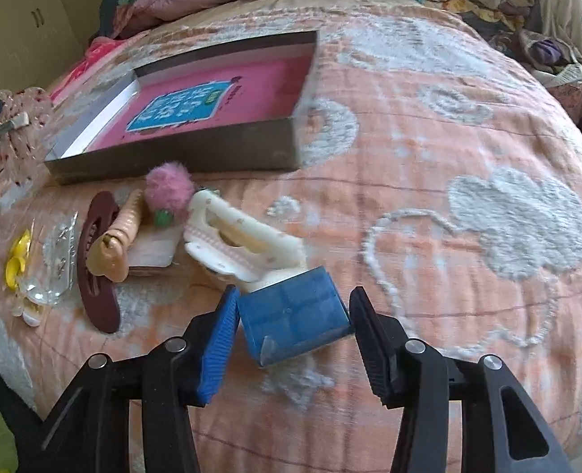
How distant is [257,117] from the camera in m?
0.225

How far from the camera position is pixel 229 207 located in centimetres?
14.7

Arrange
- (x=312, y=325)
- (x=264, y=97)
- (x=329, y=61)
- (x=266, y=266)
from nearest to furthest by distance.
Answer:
(x=312, y=325) < (x=266, y=266) < (x=264, y=97) < (x=329, y=61)

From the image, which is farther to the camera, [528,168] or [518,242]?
[528,168]

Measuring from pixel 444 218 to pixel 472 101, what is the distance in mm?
164

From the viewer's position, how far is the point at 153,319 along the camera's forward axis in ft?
0.478

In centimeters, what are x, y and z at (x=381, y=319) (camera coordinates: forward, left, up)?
(8.8, -3.1, -2.9)

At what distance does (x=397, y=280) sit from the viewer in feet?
0.443

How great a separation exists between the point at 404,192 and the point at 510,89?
0.829 ft

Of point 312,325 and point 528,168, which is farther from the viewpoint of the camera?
point 528,168

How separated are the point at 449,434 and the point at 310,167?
0.184 meters

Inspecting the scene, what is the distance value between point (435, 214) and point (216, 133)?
0.147 metres

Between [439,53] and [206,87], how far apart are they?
12.92 inches

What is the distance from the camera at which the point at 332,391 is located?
11.3 cm

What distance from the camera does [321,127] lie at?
20.5 cm

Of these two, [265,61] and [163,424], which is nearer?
[163,424]

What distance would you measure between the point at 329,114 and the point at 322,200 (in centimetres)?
9.4

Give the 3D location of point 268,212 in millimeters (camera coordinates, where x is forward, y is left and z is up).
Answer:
(170, 14, 15)

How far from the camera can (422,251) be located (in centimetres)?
14.1

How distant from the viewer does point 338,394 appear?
0.111 metres

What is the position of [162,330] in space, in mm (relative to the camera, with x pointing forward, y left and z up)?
(141, 74, -55)

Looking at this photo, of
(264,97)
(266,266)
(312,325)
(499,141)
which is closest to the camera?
(312,325)

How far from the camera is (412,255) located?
0.462 ft
